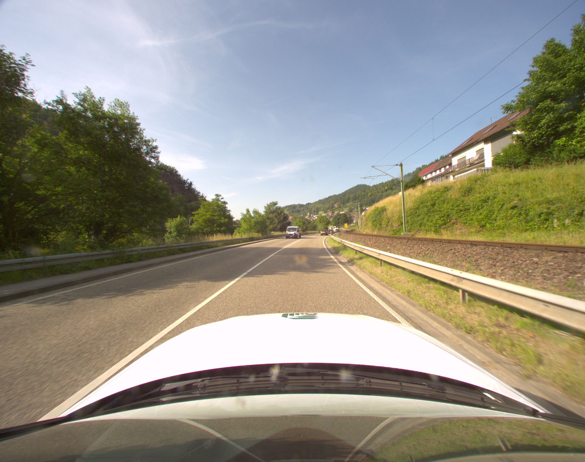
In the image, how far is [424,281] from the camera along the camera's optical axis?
5.32 meters

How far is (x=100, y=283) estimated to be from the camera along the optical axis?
20.0 ft

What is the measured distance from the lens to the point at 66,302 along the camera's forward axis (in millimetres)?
4563

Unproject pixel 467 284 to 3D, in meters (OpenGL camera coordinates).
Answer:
(2.85, -0.90, -3.66)

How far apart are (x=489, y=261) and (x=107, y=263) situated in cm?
1347

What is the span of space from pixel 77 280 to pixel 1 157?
7.98 meters

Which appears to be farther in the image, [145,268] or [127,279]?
[145,268]

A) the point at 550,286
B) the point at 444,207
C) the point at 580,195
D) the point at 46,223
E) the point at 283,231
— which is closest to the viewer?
the point at 550,286

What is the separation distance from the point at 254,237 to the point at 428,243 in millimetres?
24680

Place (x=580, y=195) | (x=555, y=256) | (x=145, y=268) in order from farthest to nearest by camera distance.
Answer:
(x=580, y=195) > (x=145, y=268) > (x=555, y=256)

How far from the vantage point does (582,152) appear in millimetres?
15048

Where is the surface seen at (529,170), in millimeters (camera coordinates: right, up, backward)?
(20685, 5153, -19434)

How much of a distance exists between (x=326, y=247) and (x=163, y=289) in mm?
15177

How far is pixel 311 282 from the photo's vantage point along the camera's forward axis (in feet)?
21.2

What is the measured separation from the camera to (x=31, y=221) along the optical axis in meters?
9.55

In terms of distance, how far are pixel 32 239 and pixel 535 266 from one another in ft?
59.1

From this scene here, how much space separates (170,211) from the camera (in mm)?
15274

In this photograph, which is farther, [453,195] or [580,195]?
[453,195]

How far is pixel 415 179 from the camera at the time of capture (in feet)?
162

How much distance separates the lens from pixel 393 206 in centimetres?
3253

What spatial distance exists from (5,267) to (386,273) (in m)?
10.9

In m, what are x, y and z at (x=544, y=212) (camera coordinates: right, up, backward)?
(14.55, 0.98, -12.83)
